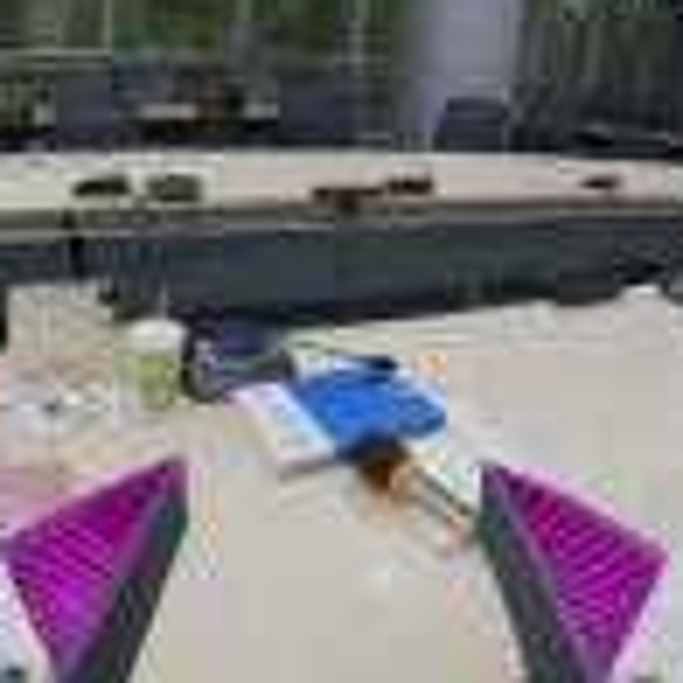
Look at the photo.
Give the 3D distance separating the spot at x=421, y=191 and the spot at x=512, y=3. 9.0 ft
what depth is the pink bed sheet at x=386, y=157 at This photo doesn't show any pink bed sheet.
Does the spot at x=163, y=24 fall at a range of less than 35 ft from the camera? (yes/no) yes
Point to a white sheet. x=275, y=435
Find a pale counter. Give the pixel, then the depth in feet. x=602, y=442, 3.2 ft
